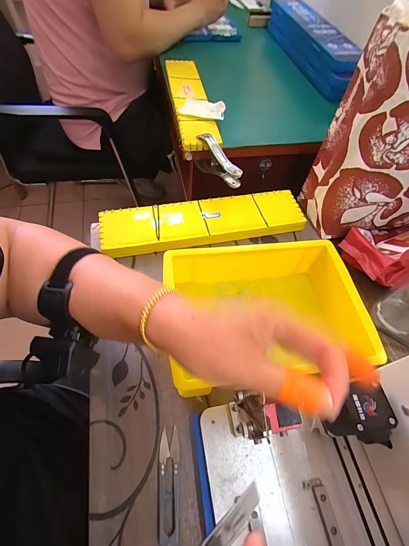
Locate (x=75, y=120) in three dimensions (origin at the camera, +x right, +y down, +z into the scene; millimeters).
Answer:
(-394, -465, 839)

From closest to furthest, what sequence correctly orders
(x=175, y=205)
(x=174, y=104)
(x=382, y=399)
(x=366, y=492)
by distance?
1. (x=382, y=399)
2. (x=366, y=492)
3. (x=175, y=205)
4. (x=174, y=104)

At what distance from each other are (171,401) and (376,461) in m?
0.224

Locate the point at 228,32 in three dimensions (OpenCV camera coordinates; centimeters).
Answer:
(7.7, -79.2, 91.8)

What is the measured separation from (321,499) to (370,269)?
0.970ft

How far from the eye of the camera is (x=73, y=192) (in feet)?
5.370

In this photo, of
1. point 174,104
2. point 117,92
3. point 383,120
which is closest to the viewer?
point 383,120

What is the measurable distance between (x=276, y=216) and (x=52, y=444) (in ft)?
1.499

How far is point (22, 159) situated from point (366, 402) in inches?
43.98

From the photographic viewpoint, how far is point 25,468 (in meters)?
0.228

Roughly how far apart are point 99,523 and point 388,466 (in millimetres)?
292

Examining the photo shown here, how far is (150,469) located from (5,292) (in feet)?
0.805

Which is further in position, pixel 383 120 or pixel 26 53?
pixel 26 53

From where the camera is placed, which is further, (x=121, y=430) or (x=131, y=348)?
(x=131, y=348)

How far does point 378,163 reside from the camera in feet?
1.253

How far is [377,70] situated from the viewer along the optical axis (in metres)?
0.348

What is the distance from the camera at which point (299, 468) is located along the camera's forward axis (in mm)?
288

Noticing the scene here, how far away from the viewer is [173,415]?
32.4 centimetres

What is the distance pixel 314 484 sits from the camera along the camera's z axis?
0.916 feet

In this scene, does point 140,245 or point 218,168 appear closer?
point 140,245

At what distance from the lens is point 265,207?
0.509 meters

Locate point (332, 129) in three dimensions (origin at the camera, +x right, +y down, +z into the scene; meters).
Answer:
(0.202, -0.227, 0.439)

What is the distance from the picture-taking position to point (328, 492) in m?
0.278
